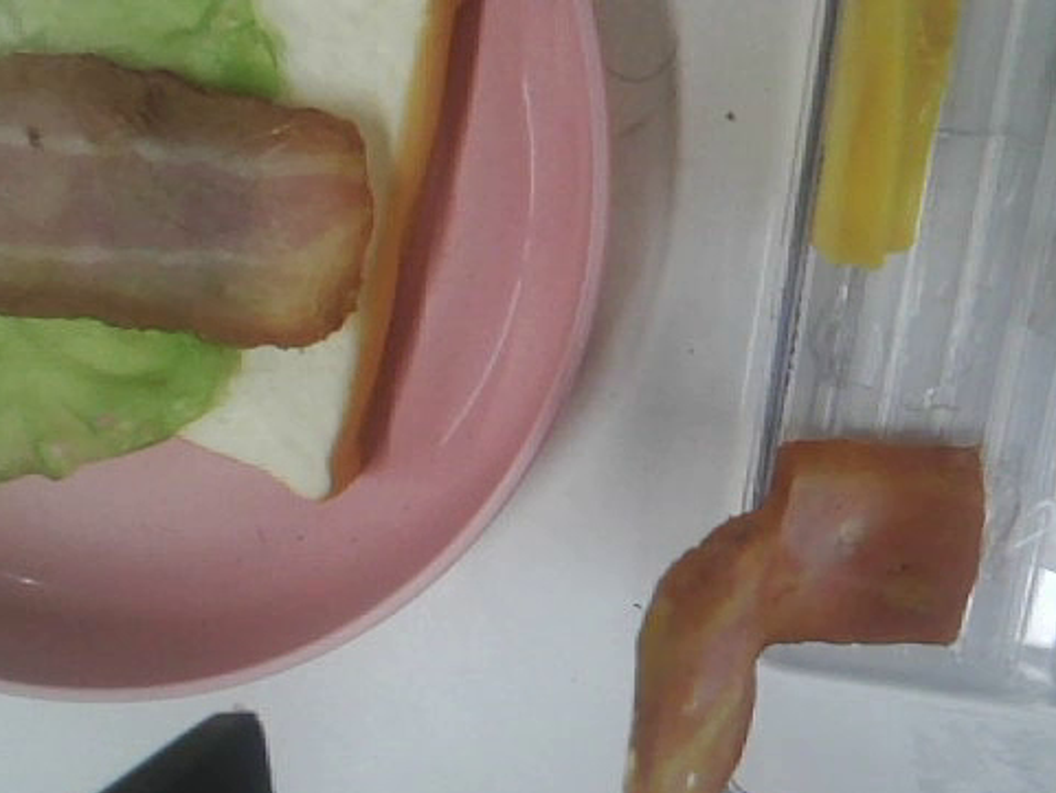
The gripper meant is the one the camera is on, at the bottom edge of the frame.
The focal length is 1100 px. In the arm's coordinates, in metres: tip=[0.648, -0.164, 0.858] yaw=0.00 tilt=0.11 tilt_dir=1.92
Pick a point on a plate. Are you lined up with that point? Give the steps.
Plate: at (163, 572)
Where the gripper would land: (664, 691)
Offset right in the image ≈ -0.102 m
Offset up in the image ≈ -0.014 m (measured in the arm's xy plane; from this camera angle, the point appears above the landing spot)
Image right, in the arm's axes = (cos(yaw), sin(yaw)) = (cos(0.00), sin(0.00)) = (1.000, 0.000)
Image up, in the arm's axes = (-sin(yaw), cos(yaw)) = (0.000, 1.000)
Move = offset right · image right + offset up · image up = -0.102 · (1.000, 0.000) + (-0.014) · (0.000, 1.000) = (-0.102, -0.014) m
New position = tip + move = (0.648, -0.164) + (-0.102, -0.014) = (0.546, -0.178) m
Distance to move = √((-0.102)² + (-0.014)²) = 0.103 m
Lined up (within 0.02 m)? 0.103 ≥ 0.02, so no
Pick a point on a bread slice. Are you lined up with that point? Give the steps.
Bread slice: at (363, 60)
Where the gripper would land: (664, 691)
Offset right in the image ≈ -0.054 m
Offset up in the image ≈ 0.083 m
Image right, in the arm's axes = (cos(yaw), sin(yaw)) = (cos(0.00), sin(0.00)) = (1.000, 0.000)
Image up, in the arm's axes = (-sin(yaw), cos(yaw)) = (0.000, 1.000)
Move = offset right · image right + offset up · image up = -0.054 · (1.000, 0.000) + 0.083 · (0.000, 1.000) = (-0.054, 0.083) m
New position = tip + move = (0.648, -0.164) + (-0.054, 0.083) = (0.594, -0.081) m
Distance to move = √((-0.054)² + 0.083²) = 0.099 m
Lined up (within 0.02 m)? 0.099 ≥ 0.02, so no
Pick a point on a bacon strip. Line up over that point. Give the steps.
Bacon strip: at (139, 198)
Where the gripper would land: (664, 691)
Offset right in the image ≈ -0.090 m
Offset up in the image ≈ 0.060 m
Image right, in the arm's axes = (cos(yaw), sin(yaw)) = (cos(0.00), sin(0.00)) = (1.000, 0.000)
Image up, in the arm's axes = (-sin(yaw), cos(yaw)) = (0.000, 1.000)
Move = offset right · image right + offset up · image up = -0.090 · (1.000, 0.000) + 0.060 · (0.000, 1.000) = (-0.090, 0.060) m
New position = tip + move = (0.648, -0.164) + (-0.090, 0.060) = (0.558, -0.104) m
Distance to move = √((-0.090)² + 0.060²) = 0.108 m
Lined up already (within 0.02 m)? 0.108 ≥ 0.02, so no
